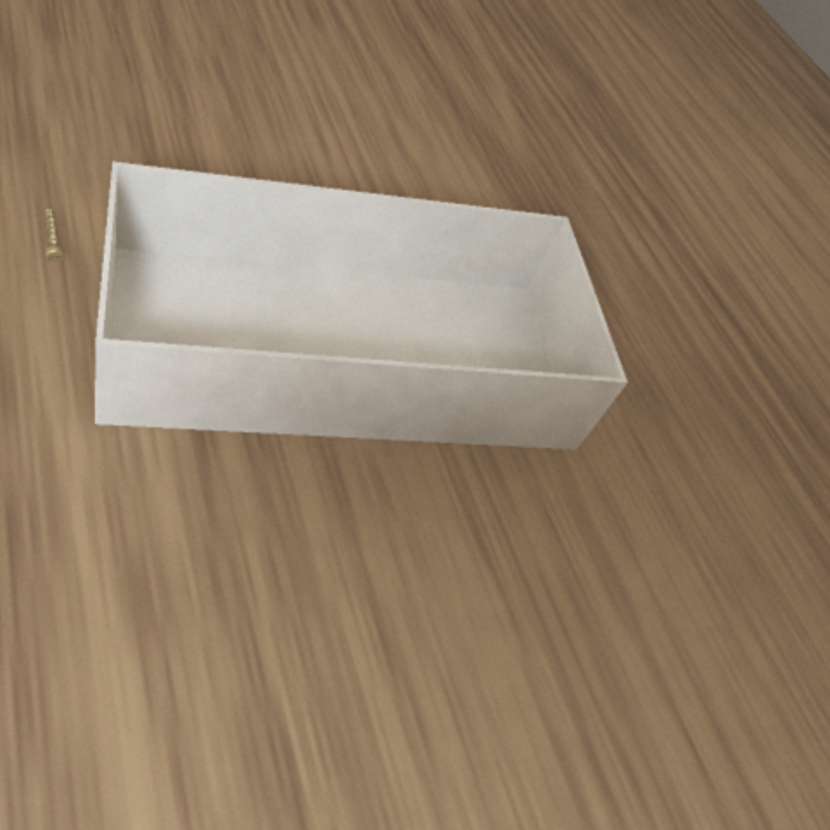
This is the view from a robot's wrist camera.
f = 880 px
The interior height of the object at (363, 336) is 1.8 in.
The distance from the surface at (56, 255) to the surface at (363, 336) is 5.5 in.
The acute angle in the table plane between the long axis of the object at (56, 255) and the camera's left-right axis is 71 degrees.
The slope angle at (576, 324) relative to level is 90 degrees.
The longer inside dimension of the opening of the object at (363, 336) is 8.0 in.
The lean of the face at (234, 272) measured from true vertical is 90 degrees.
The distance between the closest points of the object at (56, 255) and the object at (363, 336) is 0.8 in.
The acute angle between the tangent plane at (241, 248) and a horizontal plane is 90 degrees.
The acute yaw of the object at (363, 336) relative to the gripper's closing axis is 5 degrees.
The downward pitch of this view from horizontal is 49 degrees.
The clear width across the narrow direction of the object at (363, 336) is 3.7 in.
